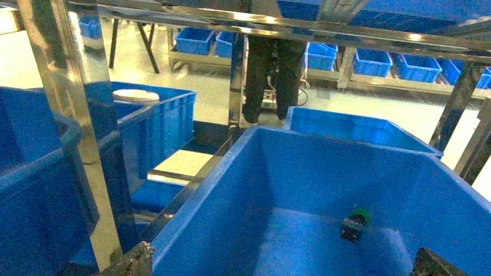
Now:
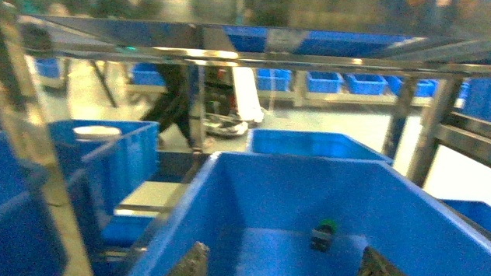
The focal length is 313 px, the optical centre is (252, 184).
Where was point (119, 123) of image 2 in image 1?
[159, 89]
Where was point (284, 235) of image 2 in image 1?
[314, 219]
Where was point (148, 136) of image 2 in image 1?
[186, 104]
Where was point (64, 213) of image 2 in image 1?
[95, 173]
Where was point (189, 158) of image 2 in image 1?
[225, 130]
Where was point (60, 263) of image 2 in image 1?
[89, 220]
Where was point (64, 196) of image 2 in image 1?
[96, 156]
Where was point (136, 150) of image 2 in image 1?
[173, 117]
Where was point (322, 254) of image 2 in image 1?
[352, 244]
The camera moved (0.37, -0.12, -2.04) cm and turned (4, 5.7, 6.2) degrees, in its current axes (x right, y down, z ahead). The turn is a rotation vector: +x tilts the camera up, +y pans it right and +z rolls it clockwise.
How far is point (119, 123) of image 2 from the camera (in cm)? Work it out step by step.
Same point in image 1: (159, 89)
Lens distortion: small
With the camera's turn undone = (159, 89) rotated by (-4, -5.7, -6.2) degrees = (117, 122)
Parallax in x = 117 − 119 = -2 px, too small to triangulate
Estimated depth ≈ 107.1 cm
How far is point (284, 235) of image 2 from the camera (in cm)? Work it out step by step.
Same point in image 1: (314, 219)
Lens distortion: small
With the camera's turn undone = (314, 219) rotated by (-4, -5.7, -6.2) degrees = (287, 235)
Parallax in x = 287 − 284 = 3 px, too small to triangulate
Estimated depth ≈ 66.5 cm
